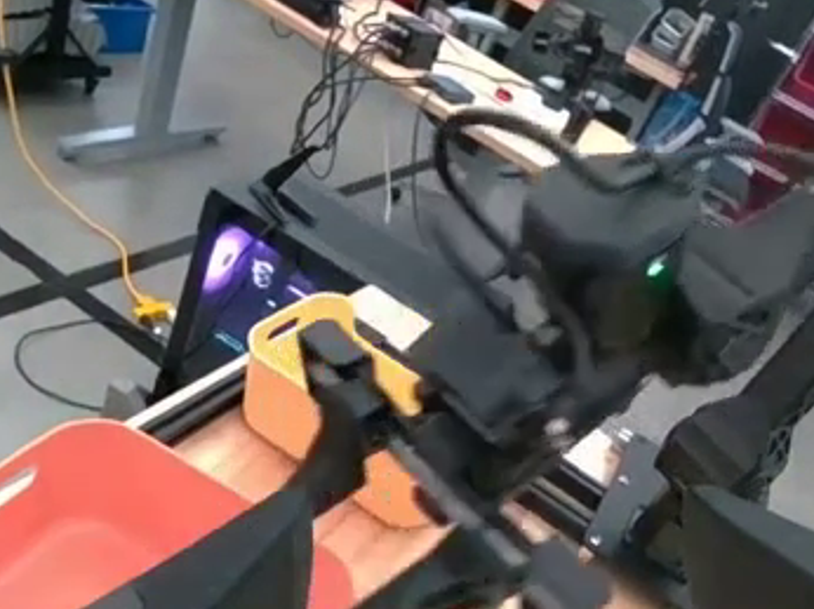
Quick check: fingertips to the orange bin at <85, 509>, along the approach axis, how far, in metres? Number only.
0.326
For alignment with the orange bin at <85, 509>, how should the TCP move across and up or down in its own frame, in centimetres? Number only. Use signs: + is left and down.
[23.0, 17.5]
